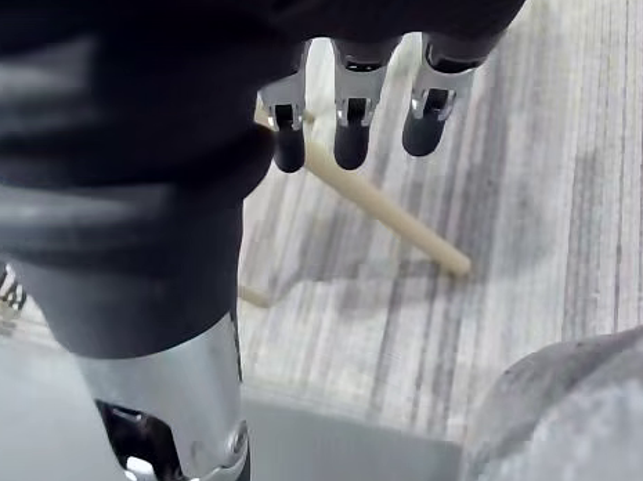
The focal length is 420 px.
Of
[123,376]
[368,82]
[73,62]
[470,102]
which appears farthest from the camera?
[470,102]

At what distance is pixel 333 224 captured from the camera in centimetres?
67.5

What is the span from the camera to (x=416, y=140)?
0.539 feet

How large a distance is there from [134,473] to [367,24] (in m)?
0.086

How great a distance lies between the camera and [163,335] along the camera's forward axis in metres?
0.062

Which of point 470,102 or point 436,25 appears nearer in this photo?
point 436,25

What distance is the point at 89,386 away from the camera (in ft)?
0.219

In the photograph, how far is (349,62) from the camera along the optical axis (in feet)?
0.433

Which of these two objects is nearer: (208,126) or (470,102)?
(208,126)

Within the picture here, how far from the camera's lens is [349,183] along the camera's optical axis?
16.75 inches

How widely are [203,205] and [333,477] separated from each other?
0.761 feet

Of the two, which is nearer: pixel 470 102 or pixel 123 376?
pixel 123 376

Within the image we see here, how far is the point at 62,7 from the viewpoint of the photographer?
38 millimetres

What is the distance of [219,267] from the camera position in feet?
0.206

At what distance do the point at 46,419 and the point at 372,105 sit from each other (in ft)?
0.564

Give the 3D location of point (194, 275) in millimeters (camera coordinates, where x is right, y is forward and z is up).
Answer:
(-18, 59, -5)

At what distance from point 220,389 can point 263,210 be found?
0.806m

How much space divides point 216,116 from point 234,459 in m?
0.067

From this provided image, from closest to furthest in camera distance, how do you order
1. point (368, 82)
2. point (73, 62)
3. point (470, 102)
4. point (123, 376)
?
point (73, 62) < point (123, 376) < point (368, 82) < point (470, 102)

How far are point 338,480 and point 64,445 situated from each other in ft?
0.493

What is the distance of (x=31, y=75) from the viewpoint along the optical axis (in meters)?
0.042

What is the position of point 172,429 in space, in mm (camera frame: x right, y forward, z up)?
(-26, 69, -33)

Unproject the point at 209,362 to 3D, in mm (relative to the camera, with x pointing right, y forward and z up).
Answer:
(-19, 68, -21)
